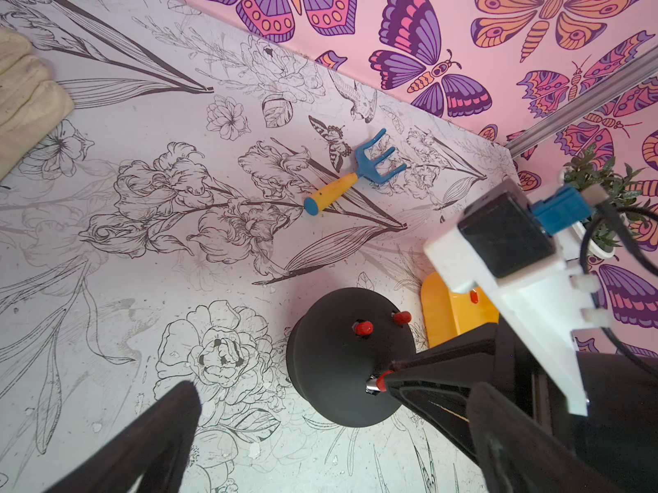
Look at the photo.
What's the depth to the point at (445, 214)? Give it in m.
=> Roughly 0.530 m.
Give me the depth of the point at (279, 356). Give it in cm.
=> Close to 30.0 cm.
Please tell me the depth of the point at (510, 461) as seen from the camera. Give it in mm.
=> 79 mm, roughly.
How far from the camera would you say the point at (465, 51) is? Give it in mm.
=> The point at (465, 51) sits about 531 mm away.
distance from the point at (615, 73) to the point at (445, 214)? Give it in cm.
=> Roughly 52.8 cm in a straight line.
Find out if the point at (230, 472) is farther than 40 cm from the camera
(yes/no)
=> No
